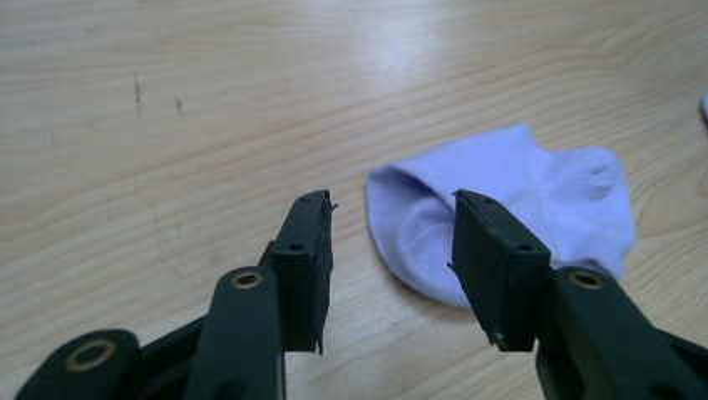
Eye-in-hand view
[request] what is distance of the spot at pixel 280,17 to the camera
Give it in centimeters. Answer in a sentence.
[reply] Relative to the camera, the spot at pixel 280,17 sits at a depth of 25.9 centimeters.
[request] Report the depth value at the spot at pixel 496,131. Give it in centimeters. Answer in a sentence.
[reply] From the lens, the spot at pixel 496,131 is about 19.3 centimeters away.
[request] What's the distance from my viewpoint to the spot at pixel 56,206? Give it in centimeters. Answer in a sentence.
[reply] The camera sees the spot at pixel 56,206 at a depth of 16.8 centimeters.
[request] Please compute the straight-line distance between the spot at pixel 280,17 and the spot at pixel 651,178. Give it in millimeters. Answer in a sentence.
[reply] Measured in 3D, the distance from the spot at pixel 280,17 to the spot at pixel 651,178 is 255 millimeters.
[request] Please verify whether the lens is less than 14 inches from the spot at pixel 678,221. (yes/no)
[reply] Yes
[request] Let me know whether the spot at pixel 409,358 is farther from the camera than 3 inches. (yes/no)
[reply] Yes
